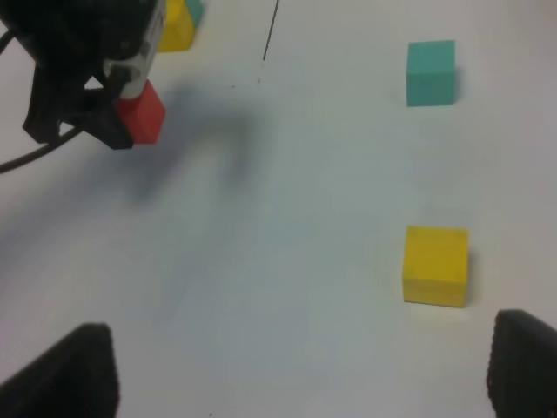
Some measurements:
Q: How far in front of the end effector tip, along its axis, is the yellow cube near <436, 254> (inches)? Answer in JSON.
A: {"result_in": 8.4}
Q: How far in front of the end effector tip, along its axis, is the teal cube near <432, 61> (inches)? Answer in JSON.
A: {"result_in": 14.4}
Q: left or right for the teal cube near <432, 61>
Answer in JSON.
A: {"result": "right"}
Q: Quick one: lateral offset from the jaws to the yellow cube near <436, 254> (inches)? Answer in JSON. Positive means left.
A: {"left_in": -4.3}
